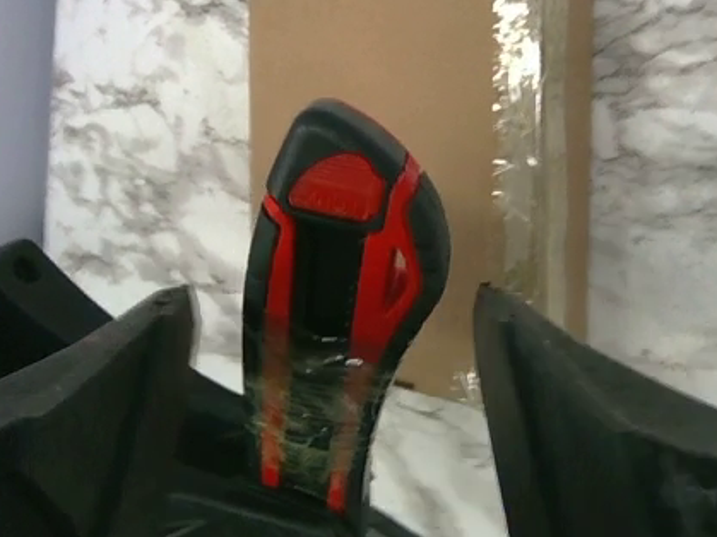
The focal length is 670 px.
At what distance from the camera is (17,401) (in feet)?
0.294

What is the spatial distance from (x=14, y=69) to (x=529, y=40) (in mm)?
604

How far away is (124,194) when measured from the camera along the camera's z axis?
59.3 centimetres

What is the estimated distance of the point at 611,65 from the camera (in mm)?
312

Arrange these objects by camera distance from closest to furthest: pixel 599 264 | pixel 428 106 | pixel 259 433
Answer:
pixel 259 433, pixel 428 106, pixel 599 264

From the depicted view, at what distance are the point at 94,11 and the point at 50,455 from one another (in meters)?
0.602

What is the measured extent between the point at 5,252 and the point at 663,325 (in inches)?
10.81

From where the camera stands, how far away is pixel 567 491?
9.5cm

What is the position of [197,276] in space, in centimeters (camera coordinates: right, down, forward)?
(-12.8, 0.5, 53.8)

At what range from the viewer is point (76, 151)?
2.103 ft

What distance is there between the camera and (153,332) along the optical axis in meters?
0.124

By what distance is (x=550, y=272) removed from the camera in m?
0.285

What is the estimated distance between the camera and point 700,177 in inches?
11.60

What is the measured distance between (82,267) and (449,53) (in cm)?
48.5

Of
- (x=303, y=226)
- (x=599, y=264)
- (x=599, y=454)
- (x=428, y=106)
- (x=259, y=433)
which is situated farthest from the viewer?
(x=599, y=264)

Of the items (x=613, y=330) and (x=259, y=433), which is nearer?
(x=259, y=433)

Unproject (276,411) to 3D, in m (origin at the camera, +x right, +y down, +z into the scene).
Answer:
(-0.019, 0.033, 0.161)

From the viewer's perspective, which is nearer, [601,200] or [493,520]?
[601,200]

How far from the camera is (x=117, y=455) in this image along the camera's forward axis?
0.106 meters

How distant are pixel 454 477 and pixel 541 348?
0.315m

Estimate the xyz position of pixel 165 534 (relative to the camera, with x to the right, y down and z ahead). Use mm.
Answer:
(-51, 70, 182)

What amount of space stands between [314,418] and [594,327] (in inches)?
8.56

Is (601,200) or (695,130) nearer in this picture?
(695,130)
